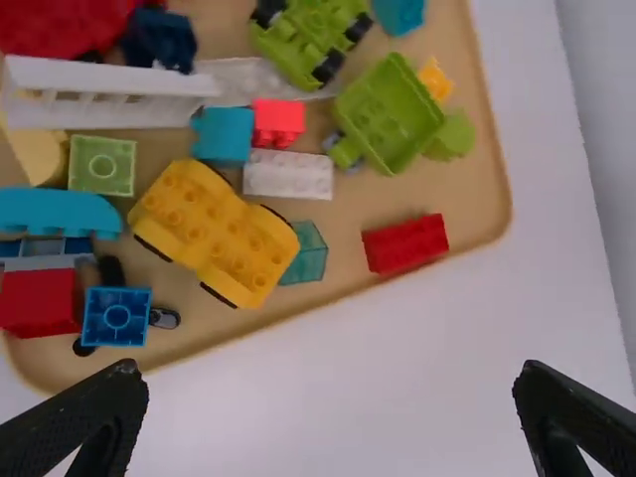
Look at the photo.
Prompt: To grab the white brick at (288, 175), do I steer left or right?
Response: Left.

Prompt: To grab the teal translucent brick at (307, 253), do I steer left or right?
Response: Left.

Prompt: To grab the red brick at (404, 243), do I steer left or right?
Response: Right.

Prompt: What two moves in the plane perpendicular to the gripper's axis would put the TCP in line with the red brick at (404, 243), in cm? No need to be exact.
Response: 6 cm right and 6 cm down.

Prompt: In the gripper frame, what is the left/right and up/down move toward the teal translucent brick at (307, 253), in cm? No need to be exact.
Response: 1 cm left and 5 cm down.

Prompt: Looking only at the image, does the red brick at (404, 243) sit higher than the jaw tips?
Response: Yes.

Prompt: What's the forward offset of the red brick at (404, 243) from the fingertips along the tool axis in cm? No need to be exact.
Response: 19 cm.

